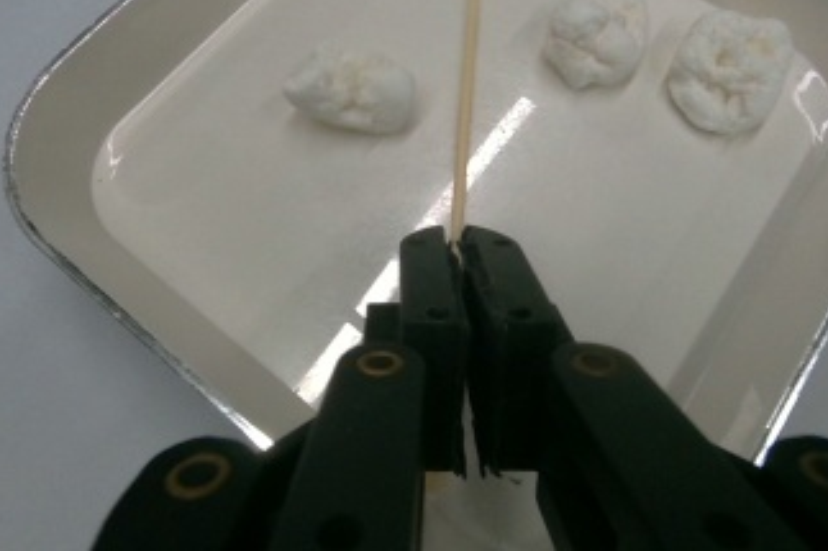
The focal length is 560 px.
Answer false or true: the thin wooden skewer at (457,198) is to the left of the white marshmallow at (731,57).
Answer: true
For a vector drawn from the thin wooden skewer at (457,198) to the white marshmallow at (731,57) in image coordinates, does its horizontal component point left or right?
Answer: right
